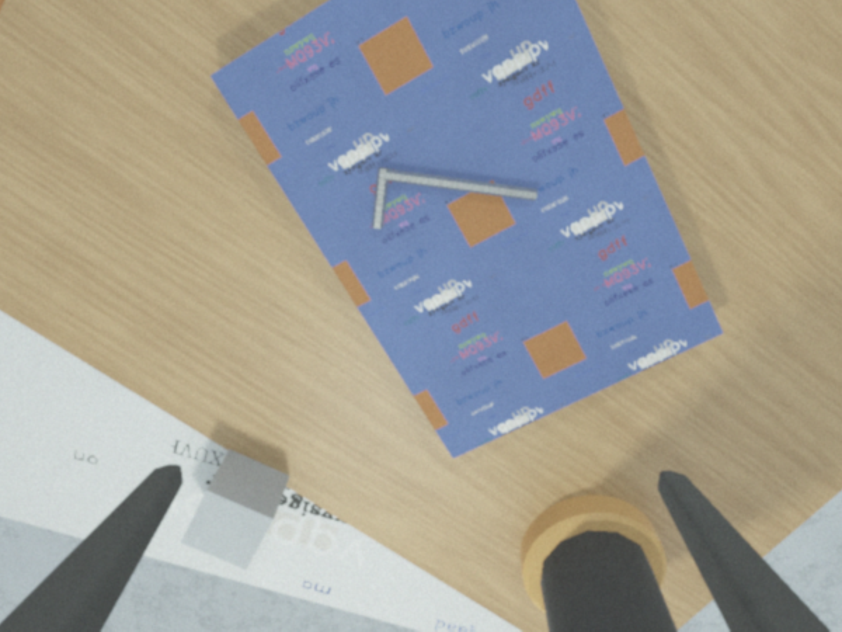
Operator: Tell me the end-effector-frame translation to the block at pixel (236, 510).
(1) 10.8 cm to the left; 16.9 cm up; 21.4 cm forward
(2) 10.8 cm to the left; 16.9 cm down; 21.4 cm forward
(3) 10.8 cm to the right; 16.9 cm down; 21.4 cm forward
(4) 10.8 cm to the right; 16.9 cm up; 21.4 cm forward
Robot: (2) 10.8 cm to the left; 16.9 cm down; 21.4 cm forward
Operator: What's the distance between the gripper's fingertips and the surface at (626, 306)?
(1) 16.0 cm
(2) 26.0 cm
Robot: (2) 26.0 cm
Operator: Find: distance between gripper tips and the book at pixel (465, 261).
(1) 12.9 cm
(2) 7.1 cm
(3) 23.5 cm
Robot: (3) 23.5 cm
Operator: The surface at (427, 83) sideways from the fingers: how far?
Robot: 0.1 cm to the right
Operator: From fingertips to the hex key at pixel (439, 183), what's the distance?
(1) 22.7 cm
(2) 16.0 cm
Robot: (1) 22.7 cm
Operator: How far does the surface at (212, 502) sit to either side of the jaws?
(1) 12.1 cm to the right
(2) 12.1 cm to the left
Robot: (2) 12.1 cm to the left
Operator: How far ahead of your fingertips is the surface at (212, 502), counting only the way the gripper faces?
(1) 30.6 cm
(2) 62.3 cm
(3) 21.4 cm
(4) 43.6 cm
Robot: (3) 21.4 cm
